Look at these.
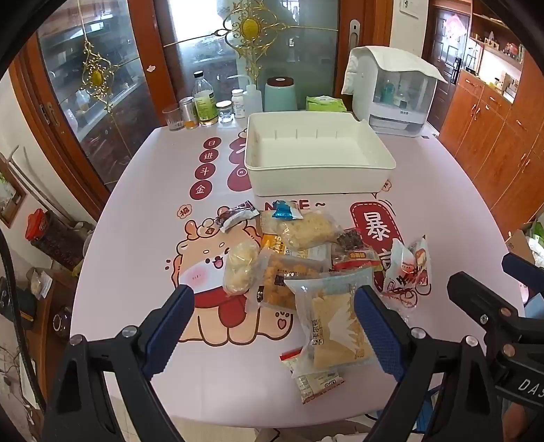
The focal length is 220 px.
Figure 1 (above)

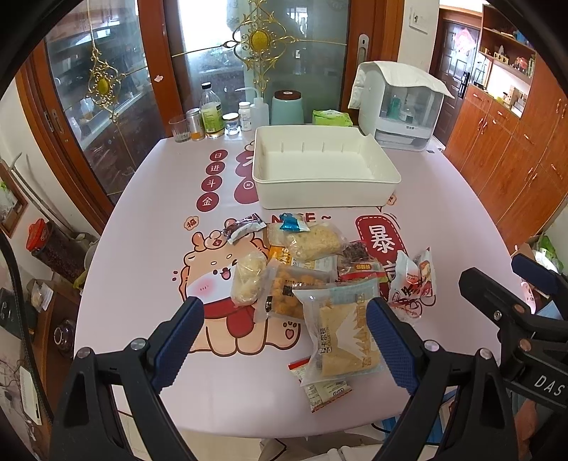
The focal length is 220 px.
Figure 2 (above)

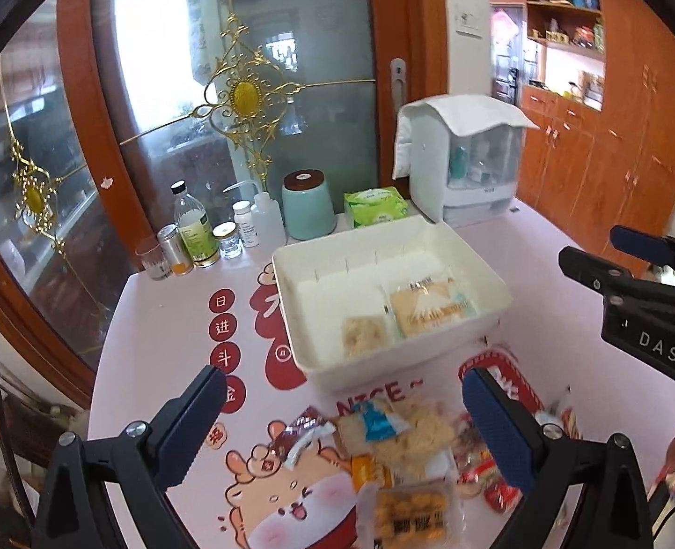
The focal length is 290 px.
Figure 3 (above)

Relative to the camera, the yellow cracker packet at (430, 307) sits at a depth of 416 millimeters.
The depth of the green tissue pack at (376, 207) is 602 millimeters.
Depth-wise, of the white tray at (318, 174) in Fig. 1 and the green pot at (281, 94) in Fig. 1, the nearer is the white tray.
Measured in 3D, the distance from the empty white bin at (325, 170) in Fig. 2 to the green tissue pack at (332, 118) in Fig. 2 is 224 millimeters.
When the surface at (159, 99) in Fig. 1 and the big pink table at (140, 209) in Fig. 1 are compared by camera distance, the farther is the surface at (159, 99) in Fig. 1.
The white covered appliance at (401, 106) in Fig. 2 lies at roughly 504 millimeters from the camera.
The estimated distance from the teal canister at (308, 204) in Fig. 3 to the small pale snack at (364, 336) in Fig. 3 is 301 millimeters.
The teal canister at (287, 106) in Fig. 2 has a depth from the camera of 581 millimeters.
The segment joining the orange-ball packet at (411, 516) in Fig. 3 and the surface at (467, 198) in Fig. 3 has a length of 570 millimeters.
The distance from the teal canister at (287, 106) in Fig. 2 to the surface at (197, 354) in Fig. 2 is 676 millimeters.
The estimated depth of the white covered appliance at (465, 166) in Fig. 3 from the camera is 533 millimeters.
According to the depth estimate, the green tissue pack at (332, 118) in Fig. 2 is 608 millimeters from the camera.
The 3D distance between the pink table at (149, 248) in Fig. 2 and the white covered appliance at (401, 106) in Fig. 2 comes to 785 millimeters.
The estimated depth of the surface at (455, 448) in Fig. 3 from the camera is 273 millimeters.
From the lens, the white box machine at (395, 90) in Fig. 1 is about 486 millimeters away.
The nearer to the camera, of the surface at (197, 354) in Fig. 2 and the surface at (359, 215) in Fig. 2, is the surface at (197, 354) in Fig. 2.
